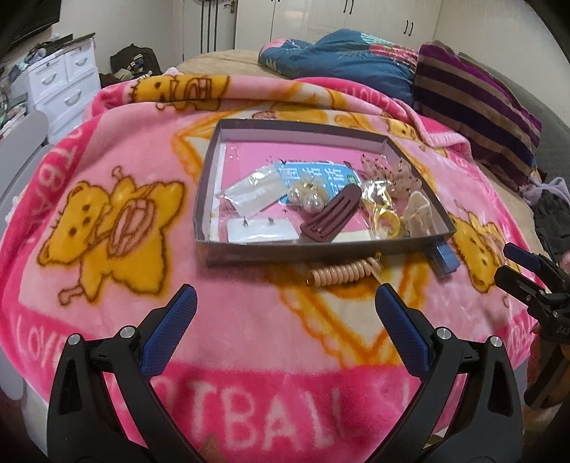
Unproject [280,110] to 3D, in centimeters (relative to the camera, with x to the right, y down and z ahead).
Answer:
(-1.0, -25.3, 42.8)

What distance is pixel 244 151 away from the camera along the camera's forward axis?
1.014 ft

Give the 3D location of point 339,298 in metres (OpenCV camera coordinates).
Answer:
(0.050, 0.066, 0.191)

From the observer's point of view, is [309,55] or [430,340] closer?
[430,340]

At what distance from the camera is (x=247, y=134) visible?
1.057 ft

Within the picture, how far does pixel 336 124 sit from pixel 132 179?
1.312ft

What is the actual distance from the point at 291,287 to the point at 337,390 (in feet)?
0.329

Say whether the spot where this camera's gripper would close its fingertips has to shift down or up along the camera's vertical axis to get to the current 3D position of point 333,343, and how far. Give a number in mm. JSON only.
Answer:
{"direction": "down", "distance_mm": 63}

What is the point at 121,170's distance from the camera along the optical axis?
0.829 ft

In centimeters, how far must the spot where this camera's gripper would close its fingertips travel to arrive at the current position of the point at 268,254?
5.5

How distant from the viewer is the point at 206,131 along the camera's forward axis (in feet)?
1.093

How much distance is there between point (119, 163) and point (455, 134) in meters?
0.811

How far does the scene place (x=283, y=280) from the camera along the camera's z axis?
195 millimetres

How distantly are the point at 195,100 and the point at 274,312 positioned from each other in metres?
0.439

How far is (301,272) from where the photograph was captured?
0.203 meters

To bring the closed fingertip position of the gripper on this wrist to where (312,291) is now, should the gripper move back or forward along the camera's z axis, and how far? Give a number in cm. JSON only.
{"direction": "forward", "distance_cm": 6.3}

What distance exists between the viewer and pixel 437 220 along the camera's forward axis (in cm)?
25.7

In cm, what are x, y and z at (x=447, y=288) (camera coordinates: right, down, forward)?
(19.9, 7.5, 20.7)

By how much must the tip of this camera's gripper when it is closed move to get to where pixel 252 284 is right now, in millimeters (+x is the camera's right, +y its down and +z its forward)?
(-28, 15, 57)

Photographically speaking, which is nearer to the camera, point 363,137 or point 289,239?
point 289,239

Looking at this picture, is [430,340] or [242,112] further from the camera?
[242,112]

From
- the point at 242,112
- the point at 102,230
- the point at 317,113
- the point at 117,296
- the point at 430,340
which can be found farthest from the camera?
the point at 317,113

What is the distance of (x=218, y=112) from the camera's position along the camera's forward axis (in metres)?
0.389

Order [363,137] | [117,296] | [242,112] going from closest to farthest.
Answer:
[117,296], [363,137], [242,112]

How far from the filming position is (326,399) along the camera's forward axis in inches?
5.07

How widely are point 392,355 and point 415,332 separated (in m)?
0.121

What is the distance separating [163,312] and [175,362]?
0.089 meters
